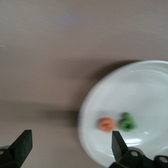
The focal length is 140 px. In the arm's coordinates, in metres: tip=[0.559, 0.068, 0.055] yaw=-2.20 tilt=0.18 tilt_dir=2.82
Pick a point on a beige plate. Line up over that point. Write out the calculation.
Beige plate: pixel (151, 105)
Where the gripper would land: (73, 110)
Gap right in the picture ≈ 0.129 m
Gap up in the picture ≈ 0.006 m
Picture right, in the arm's axes = (cos(yaw), sin(yaw)) = (cos(-2.20), sin(-2.20)) = (-0.589, -0.808)
Picture up, in the arm's axes = (-sin(yaw), cos(yaw)) = (0.808, -0.589)
Move = gap right * picture right + gap up * picture up = 0.129 * (-0.589, -0.808) + 0.006 * (0.808, -0.589) = (-0.071, -0.108) m
Target = tip + move = (0.559, 0.068) + (-0.071, -0.108) = (0.488, -0.040) m
Distance to move = sqrt((-0.071)^2 + (-0.108)^2) = 0.129 m
Already lined up (within 0.02 m)? 0.129 >= 0.02, so no
